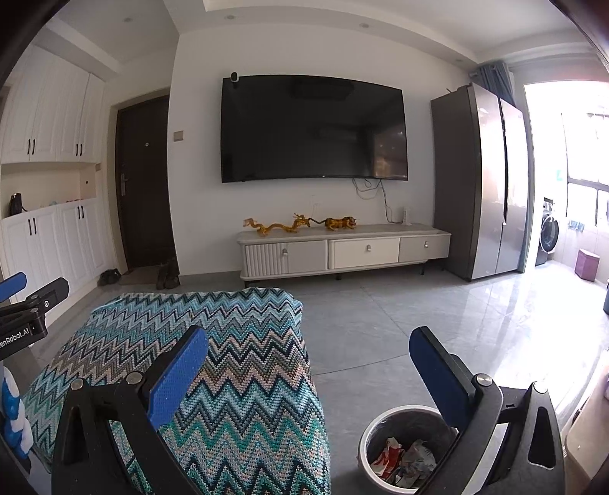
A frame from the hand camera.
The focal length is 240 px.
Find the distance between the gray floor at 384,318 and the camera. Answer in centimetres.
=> about 129.8 cm
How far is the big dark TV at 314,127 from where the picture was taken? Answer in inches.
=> about 65.8 in
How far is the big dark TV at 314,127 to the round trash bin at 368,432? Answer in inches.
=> about 73.0 in
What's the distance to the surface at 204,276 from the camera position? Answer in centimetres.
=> about 185.6 cm
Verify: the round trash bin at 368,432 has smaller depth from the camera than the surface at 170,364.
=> no
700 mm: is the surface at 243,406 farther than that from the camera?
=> no
